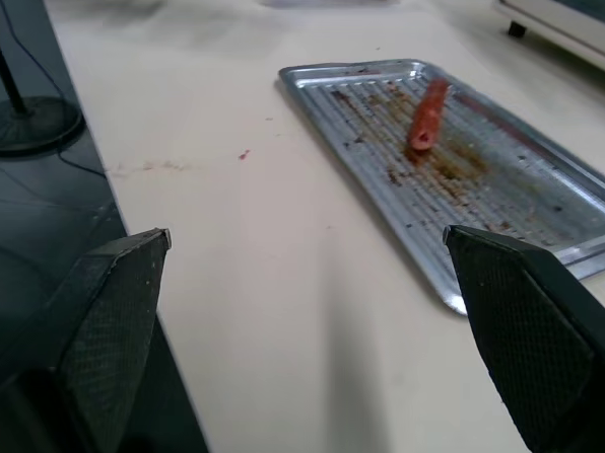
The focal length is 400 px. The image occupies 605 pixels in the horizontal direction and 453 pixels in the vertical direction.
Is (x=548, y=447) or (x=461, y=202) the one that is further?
(x=461, y=202)

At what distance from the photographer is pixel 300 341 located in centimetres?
16.2

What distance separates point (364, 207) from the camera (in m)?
0.228

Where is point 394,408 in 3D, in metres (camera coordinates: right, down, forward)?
(0.033, 0.065, 0.144)

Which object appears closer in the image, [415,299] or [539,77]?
[415,299]

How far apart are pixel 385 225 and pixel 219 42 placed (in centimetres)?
26.3

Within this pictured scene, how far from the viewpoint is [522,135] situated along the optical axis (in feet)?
0.940

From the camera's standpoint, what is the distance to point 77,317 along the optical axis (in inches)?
2.28

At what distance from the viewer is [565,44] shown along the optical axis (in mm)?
396

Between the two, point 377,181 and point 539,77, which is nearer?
point 377,181

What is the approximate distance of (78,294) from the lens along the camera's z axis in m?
0.063

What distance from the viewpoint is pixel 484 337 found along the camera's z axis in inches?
3.39

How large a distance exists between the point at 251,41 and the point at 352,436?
358 mm

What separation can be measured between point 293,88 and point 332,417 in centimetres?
23.0

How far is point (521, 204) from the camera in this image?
232 millimetres

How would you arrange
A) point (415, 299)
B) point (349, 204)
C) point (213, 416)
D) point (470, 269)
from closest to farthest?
1. point (470, 269)
2. point (213, 416)
3. point (415, 299)
4. point (349, 204)

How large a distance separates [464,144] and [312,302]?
0.173 m

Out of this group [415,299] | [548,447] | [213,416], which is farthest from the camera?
[415,299]

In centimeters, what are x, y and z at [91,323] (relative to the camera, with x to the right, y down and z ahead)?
(-3.2, 1.5, 6.1)

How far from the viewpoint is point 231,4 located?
0.451 meters

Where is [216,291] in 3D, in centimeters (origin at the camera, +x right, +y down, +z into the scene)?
(-3.8, 2.9, 17.6)

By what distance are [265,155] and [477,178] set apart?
0.132 metres

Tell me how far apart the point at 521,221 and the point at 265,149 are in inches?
6.08
